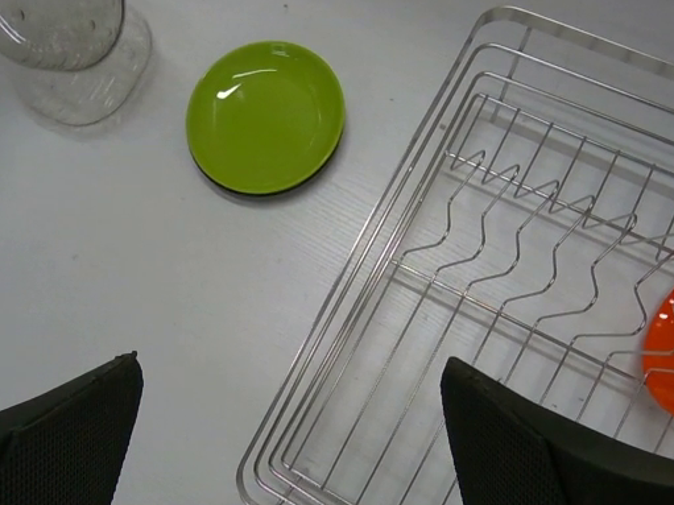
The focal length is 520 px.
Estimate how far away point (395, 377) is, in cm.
44.8
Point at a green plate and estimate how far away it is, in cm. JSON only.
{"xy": [265, 108], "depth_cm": 49.6}
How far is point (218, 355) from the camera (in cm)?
47.4
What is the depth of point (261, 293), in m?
0.477
